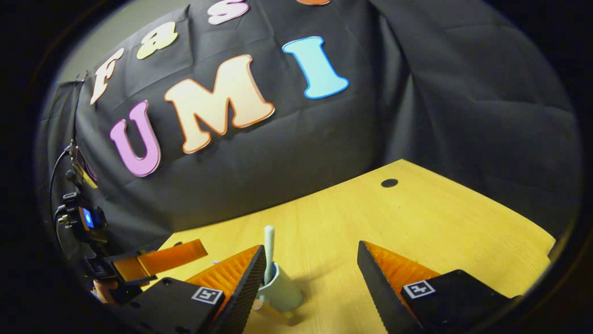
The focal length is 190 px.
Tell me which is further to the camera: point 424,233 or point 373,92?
point 373,92

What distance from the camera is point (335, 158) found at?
623 millimetres

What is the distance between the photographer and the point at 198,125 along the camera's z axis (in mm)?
551

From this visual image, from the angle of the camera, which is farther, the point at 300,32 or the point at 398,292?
the point at 300,32

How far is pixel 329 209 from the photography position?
0.47 m

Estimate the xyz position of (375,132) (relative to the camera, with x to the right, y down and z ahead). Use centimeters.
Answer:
(29.0, -14.7, 62.1)

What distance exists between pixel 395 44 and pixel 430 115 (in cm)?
38.9

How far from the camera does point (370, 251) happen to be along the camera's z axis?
0.12m

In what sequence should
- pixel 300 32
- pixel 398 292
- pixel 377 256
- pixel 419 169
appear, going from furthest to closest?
pixel 300 32 → pixel 419 169 → pixel 377 256 → pixel 398 292

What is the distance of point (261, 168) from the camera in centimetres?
60.2

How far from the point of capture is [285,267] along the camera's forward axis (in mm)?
307

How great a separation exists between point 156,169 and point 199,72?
433 mm

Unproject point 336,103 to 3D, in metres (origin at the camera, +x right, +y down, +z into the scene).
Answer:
(0.135, -0.252, 0.588)

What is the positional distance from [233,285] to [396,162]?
0.68 m

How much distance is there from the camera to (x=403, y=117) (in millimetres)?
602

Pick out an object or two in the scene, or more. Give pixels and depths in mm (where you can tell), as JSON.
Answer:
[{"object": "cup", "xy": [280, 292], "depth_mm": 179}, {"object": "toothbrush", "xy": [269, 253]}]

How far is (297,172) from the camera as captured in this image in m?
0.62

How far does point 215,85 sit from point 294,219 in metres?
0.57
